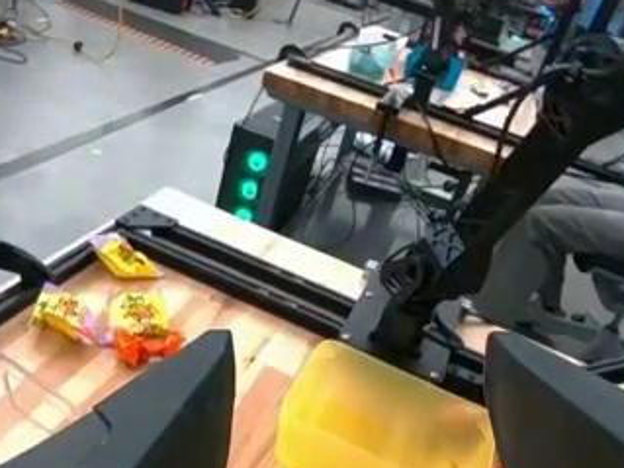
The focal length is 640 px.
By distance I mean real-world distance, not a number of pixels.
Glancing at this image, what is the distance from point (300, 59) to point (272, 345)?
1371 mm

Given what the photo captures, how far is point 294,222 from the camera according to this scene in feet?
9.005

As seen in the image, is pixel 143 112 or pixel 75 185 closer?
pixel 75 185

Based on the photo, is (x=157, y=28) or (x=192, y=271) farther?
(x=157, y=28)

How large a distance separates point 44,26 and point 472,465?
4.813 meters

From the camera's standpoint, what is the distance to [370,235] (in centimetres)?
284.8

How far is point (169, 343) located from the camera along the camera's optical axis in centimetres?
64.4

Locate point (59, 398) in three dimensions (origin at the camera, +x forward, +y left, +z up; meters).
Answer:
(0.567, 0.229, -0.149)

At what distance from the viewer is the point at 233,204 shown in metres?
2.550

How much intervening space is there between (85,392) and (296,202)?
215.0 centimetres

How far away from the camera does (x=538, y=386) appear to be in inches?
3.31

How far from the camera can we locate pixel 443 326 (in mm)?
779

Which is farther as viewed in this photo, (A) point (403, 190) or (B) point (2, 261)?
(A) point (403, 190)

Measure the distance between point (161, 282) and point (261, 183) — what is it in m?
1.699

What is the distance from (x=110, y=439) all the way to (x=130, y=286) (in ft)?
2.286

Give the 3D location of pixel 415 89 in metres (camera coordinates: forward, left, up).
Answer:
(1.887, -0.305, 0.426)

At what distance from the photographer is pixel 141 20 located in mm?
5465

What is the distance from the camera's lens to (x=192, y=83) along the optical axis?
444.0cm

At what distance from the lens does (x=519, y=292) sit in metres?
2.155

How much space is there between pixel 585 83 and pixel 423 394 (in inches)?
12.39

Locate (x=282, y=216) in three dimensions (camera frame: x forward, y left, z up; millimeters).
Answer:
(2551, 119, 68)

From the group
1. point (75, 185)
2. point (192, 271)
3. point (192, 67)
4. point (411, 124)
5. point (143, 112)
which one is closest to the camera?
point (192, 271)

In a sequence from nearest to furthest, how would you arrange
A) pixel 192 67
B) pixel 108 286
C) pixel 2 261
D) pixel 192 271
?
pixel 2 261 < pixel 108 286 < pixel 192 271 < pixel 192 67
